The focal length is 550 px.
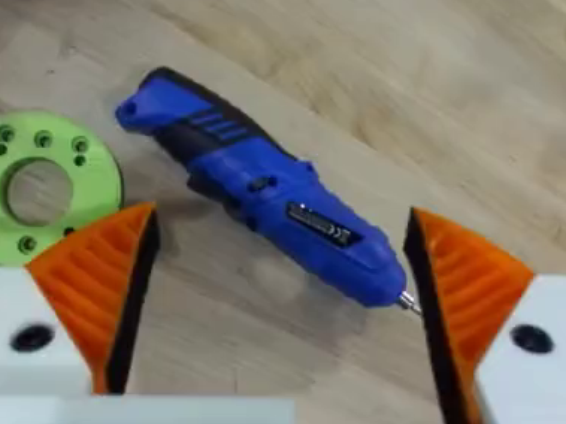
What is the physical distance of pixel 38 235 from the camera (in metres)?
0.295

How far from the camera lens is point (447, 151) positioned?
39.7 cm

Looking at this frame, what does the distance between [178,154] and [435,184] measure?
18.9 centimetres

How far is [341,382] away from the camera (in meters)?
0.368

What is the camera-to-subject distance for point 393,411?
0.379 metres

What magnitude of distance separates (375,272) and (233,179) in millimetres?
101

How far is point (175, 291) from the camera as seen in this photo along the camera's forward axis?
1.109ft

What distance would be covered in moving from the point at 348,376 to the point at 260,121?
0.589 feet

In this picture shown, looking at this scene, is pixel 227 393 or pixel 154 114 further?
pixel 227 393

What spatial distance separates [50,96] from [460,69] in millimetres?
285

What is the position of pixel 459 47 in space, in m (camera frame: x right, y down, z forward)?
(0.131, -0.123, 0.403)

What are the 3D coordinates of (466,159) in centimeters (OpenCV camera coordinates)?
(13.5, -3.9, 40.1)

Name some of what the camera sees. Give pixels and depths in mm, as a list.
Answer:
- green disc (33, 187): 315 mm
- blue screwdriver (271, 203): 310 mm

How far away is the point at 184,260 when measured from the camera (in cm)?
34.0

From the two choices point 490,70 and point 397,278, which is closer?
point 397,278

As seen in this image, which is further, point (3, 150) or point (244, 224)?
point (244, 224)

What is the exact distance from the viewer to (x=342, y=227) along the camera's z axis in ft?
1.052

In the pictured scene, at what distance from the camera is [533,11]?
424 millimetres
